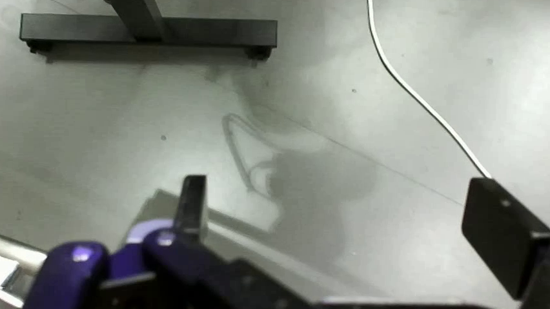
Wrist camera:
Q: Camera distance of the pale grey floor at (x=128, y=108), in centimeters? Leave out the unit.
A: 111
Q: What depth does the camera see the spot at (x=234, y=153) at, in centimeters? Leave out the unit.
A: 114
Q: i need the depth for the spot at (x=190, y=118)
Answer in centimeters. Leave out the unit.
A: 113
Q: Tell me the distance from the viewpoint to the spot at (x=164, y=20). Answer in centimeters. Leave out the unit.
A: 104
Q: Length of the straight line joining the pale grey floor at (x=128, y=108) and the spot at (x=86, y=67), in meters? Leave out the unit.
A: 0.14
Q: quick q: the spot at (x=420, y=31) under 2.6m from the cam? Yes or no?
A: yes
